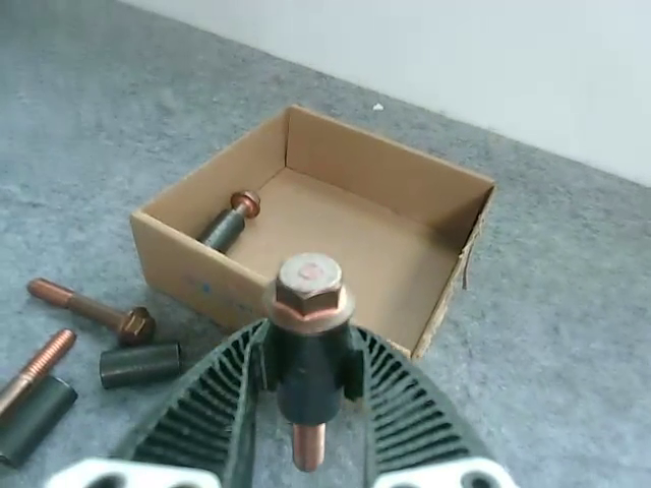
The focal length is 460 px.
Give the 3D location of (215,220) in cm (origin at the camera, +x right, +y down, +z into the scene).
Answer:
(-7.6, -1.5, 28.7)

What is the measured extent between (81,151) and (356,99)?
25.3cm

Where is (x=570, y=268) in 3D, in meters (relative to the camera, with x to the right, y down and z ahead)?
(0.163, 0.017, 0.323)

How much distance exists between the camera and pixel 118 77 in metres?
0.431

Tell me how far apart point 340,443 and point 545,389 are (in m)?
0.118

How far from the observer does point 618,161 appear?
0.415 m

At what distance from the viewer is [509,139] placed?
0.443 metres

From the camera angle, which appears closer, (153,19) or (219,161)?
(219,161)

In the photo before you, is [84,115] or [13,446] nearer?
[13,446]

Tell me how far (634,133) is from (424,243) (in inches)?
9.08

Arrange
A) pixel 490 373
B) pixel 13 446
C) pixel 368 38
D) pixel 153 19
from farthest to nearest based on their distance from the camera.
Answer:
pixel 153 19 > pixel 368 38 > pixel 490 373 > pixel 13 446

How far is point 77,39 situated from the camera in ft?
1.572

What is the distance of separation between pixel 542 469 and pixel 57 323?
25.3cm

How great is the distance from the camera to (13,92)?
389 millimetres

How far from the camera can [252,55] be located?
50.6 centimetres

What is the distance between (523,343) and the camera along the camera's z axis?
270 mm

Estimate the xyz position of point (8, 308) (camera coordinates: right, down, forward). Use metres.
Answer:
(-0.172, 0.034, 0.241)

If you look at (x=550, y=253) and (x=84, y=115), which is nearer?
(x=550, y=253)

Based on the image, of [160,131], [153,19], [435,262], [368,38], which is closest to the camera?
[435,262]

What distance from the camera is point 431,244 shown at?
0.318 metres

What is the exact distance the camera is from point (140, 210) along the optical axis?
23.2cm

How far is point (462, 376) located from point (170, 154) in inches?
10.48

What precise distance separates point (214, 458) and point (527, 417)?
0.204 meters
